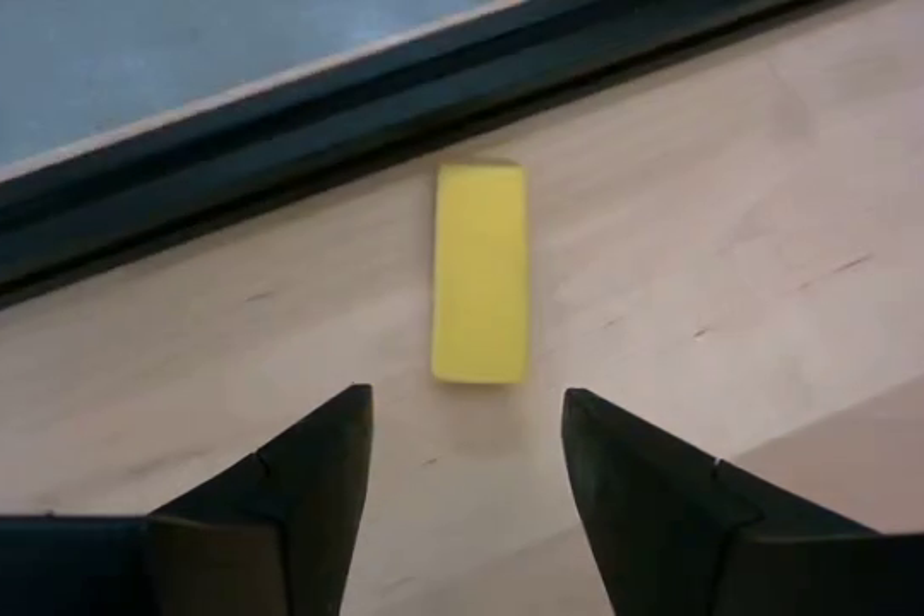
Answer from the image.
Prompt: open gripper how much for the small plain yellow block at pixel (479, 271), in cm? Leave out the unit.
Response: 2.3

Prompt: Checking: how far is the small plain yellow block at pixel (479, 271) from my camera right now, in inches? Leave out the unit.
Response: 5.2

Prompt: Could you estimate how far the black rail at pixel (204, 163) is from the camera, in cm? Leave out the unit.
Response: 12.8

